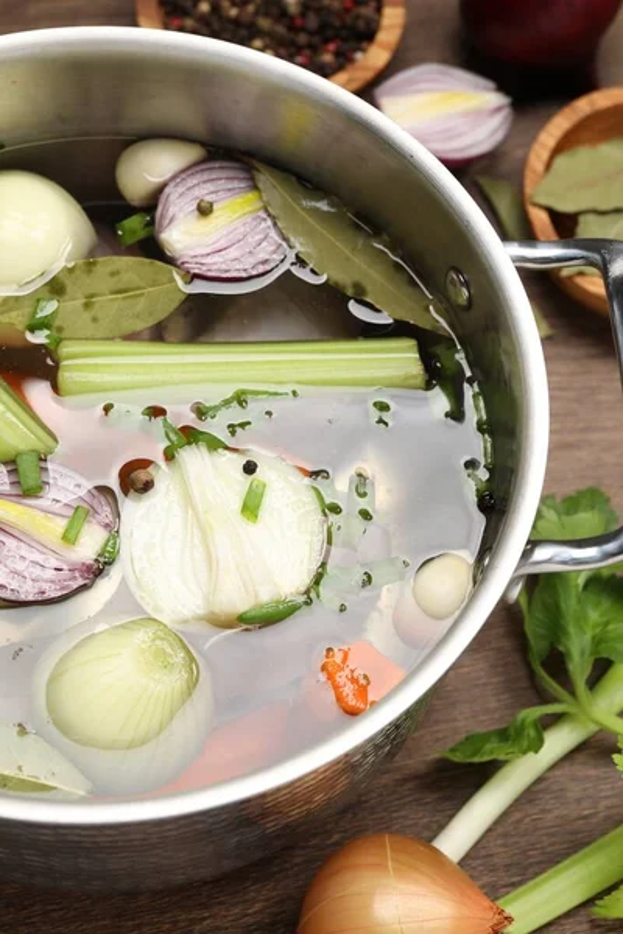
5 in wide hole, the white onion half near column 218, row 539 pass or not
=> Yes.
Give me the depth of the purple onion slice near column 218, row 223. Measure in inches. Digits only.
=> 22
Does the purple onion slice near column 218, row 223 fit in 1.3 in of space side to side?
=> No.
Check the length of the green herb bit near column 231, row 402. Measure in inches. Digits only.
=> 1
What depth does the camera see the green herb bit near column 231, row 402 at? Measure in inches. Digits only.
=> 21
